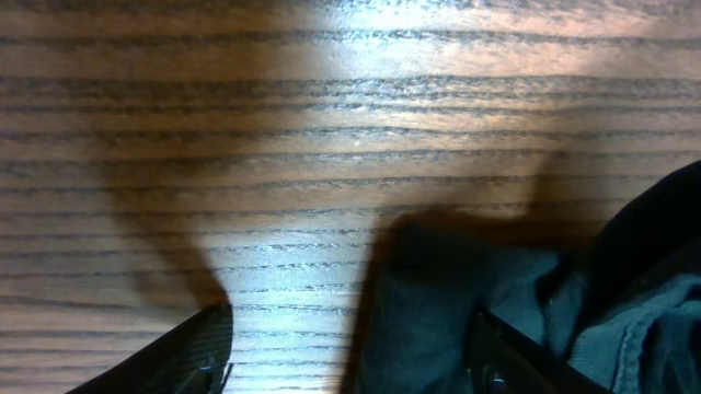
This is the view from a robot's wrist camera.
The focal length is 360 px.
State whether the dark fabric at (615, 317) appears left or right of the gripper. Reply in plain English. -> Right, that's it.
